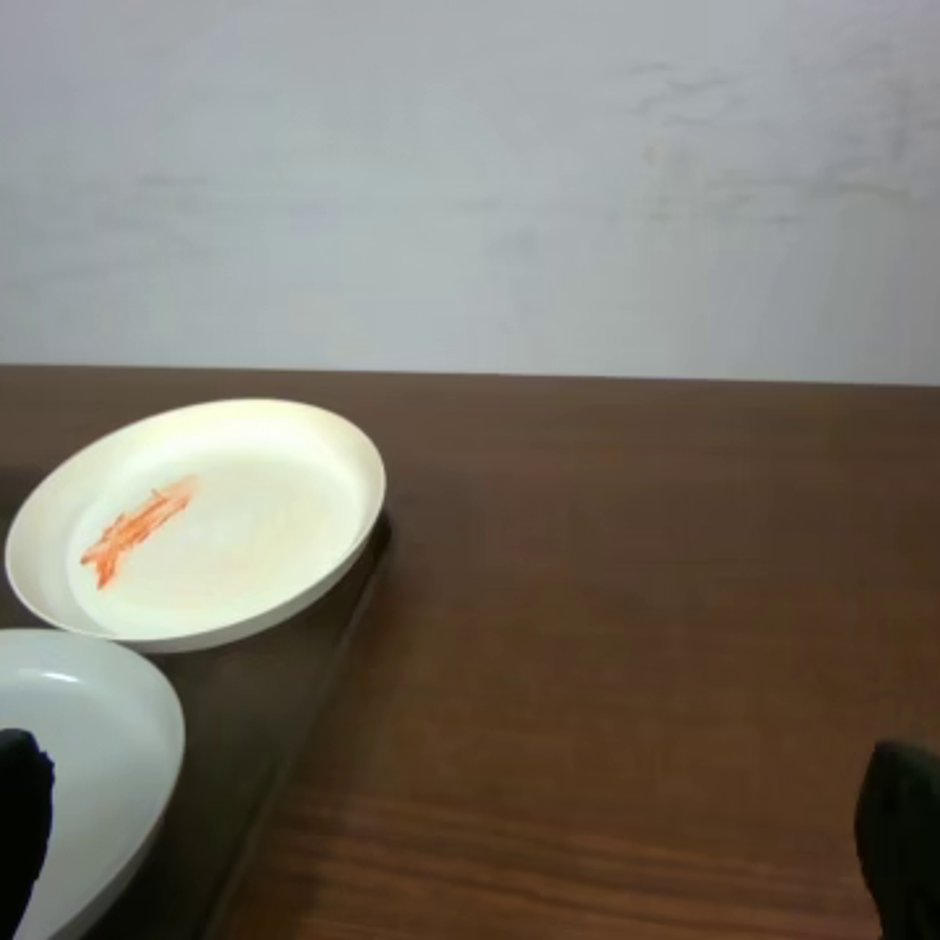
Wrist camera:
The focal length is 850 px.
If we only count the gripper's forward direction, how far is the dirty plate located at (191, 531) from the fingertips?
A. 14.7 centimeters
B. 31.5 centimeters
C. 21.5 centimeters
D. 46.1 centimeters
B
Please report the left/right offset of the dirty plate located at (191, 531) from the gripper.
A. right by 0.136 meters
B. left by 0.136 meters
B
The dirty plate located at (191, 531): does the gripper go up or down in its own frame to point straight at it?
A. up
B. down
B
